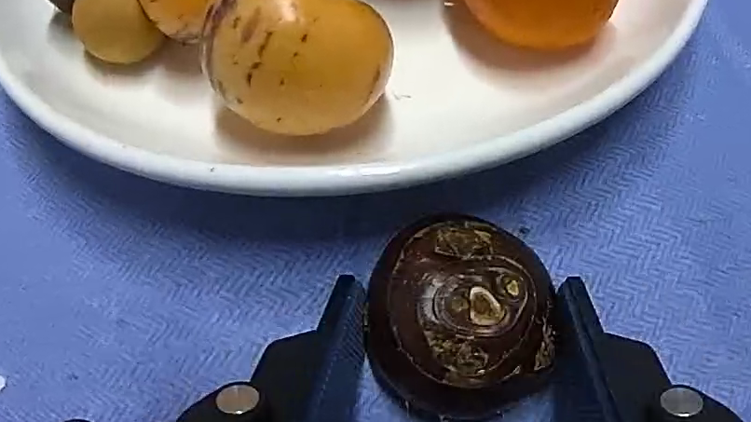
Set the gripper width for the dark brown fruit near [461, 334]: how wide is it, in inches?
around 1.5 inches
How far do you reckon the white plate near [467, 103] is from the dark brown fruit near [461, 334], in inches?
around 2.6 inches
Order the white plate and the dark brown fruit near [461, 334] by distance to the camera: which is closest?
the dark brown fruit
